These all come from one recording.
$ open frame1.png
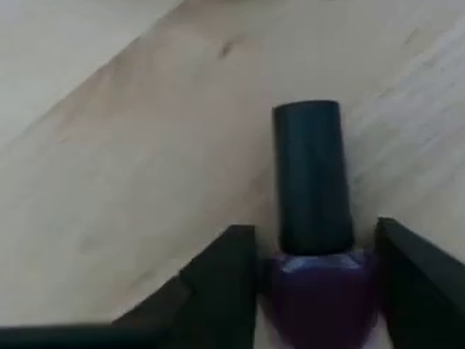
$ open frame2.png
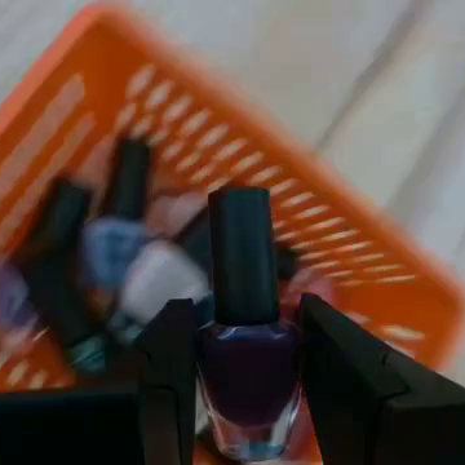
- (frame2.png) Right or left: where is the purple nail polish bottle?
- left
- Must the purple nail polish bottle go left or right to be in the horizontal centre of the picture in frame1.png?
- left
